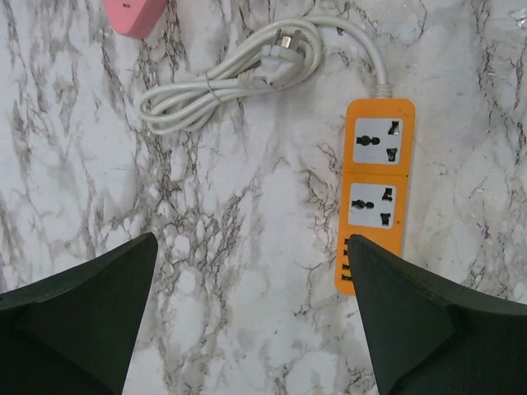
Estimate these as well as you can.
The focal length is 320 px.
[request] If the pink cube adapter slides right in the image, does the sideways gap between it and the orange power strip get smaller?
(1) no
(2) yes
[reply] 2
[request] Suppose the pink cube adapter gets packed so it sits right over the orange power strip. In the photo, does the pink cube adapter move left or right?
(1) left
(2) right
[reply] 2
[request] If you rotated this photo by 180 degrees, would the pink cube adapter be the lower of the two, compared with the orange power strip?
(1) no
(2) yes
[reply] 2
